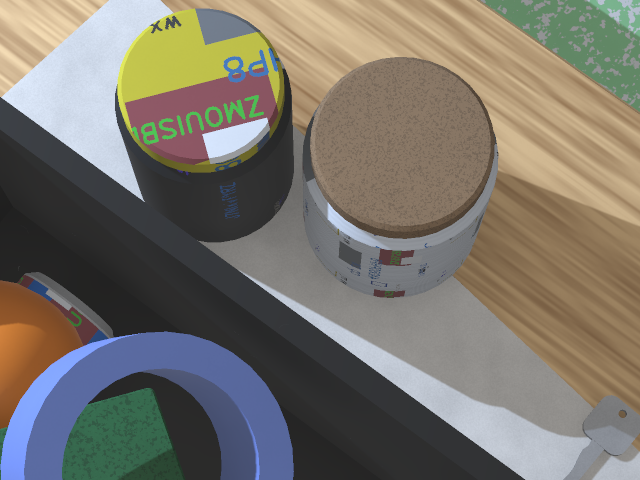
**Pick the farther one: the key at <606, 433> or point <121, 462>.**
Probably the key at <606, 433>.

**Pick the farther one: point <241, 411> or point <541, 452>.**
Probably point <541, 452>.

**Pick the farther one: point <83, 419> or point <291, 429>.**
Probably point <291, 429>.

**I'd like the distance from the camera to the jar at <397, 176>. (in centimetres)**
About 71.1 cm from the camera.

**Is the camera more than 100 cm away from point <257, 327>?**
No

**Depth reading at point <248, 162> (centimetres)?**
Somewhere near 72.4 cm.

